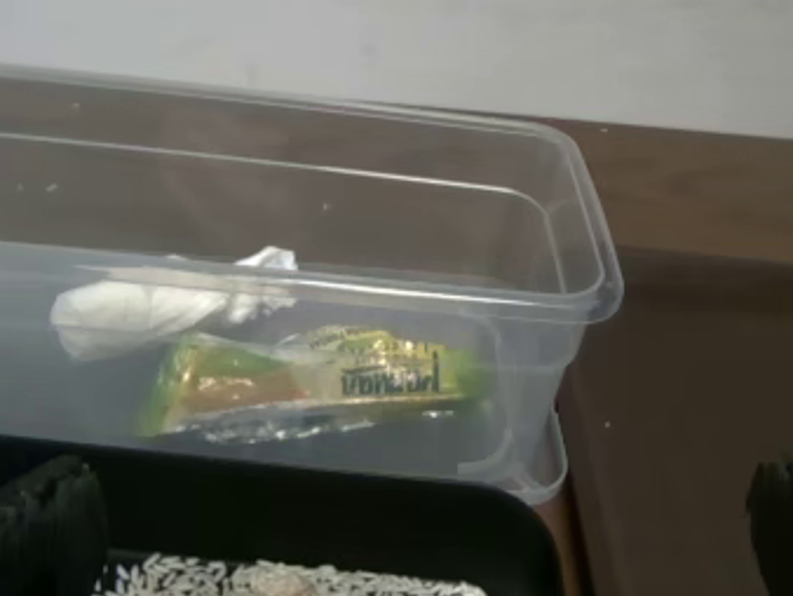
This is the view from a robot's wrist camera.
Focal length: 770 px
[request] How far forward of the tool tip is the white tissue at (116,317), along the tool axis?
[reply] 141 mm
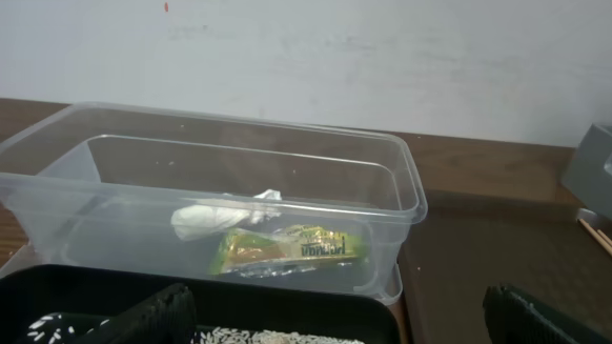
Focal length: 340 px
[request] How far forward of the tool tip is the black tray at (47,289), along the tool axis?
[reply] 109 mm
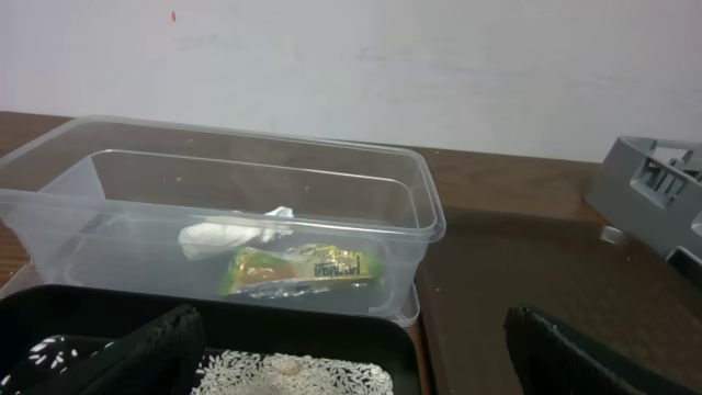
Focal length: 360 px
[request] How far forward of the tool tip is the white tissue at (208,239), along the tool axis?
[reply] 141 mm
